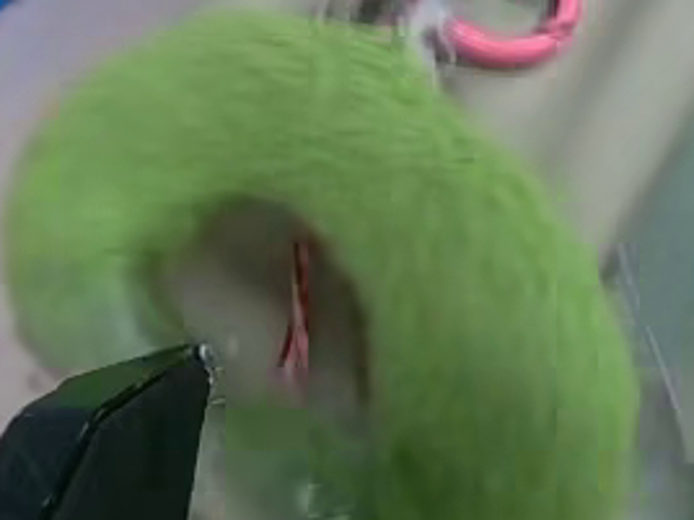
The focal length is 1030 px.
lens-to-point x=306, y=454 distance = 11.2 cm.
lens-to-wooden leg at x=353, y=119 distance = Not in the image.
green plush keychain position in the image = x=332, y=327
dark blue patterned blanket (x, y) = Not visible.
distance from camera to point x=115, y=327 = 11.8 cm.
